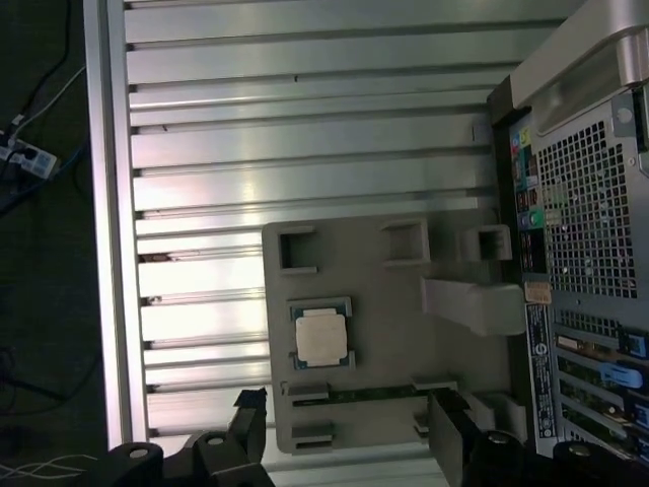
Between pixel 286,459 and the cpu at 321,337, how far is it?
approximately 12.1 cm

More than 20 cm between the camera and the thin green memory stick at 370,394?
yes

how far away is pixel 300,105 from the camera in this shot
approximately 37.4 cm

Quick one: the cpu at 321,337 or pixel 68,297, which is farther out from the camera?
pixel 68,297

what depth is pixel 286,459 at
approximately 36.4 cm

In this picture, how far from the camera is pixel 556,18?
approximately 38.2 cm

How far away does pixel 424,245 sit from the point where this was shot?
approximately 32.9 cm

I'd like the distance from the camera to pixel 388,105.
approximately 37.6 cm

